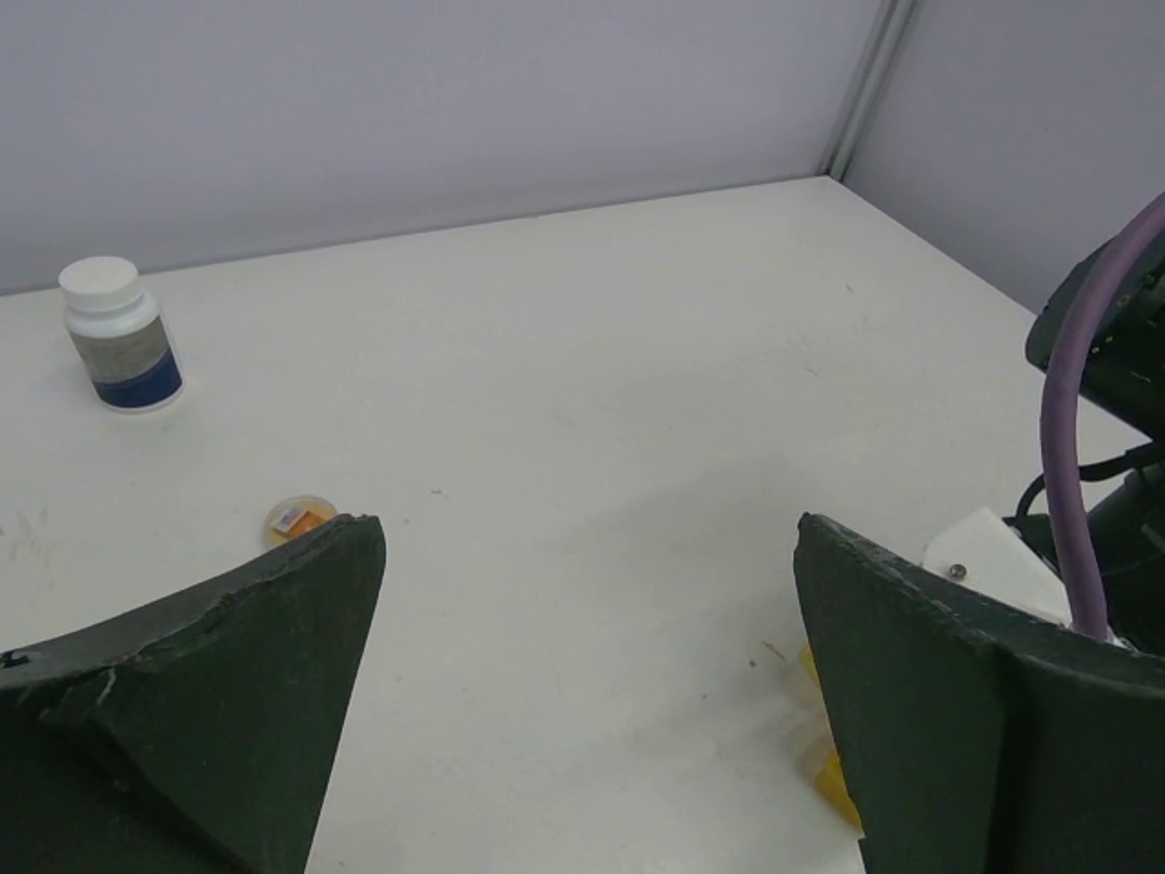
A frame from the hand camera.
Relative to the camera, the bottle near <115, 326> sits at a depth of 41 cm.
